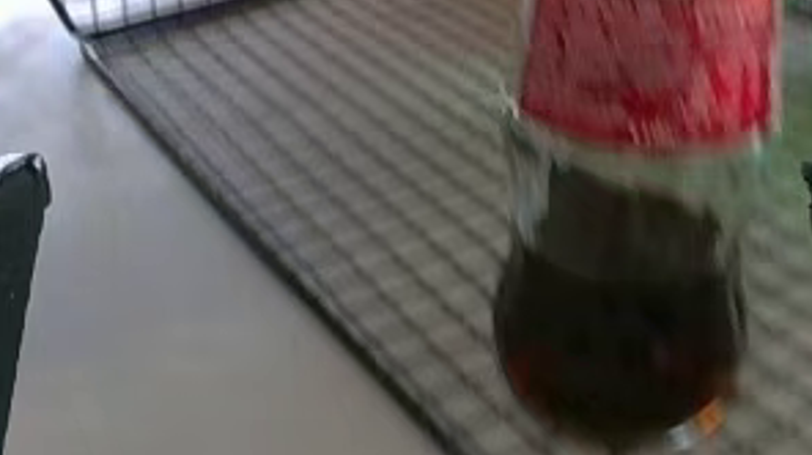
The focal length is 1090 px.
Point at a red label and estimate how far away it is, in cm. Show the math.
Location: (635, 67)
Edges: (528, 60), (774, 60)
Size in the image = 774 - 528 = 246 px
Physical size: about 4.6 cm
Distance = focal length * physical size / size in the image = 1090 * 4.6 / 246 = 20.4 cm
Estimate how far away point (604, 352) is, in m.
0.227
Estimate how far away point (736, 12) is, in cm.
19.8
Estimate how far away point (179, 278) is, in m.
0.308
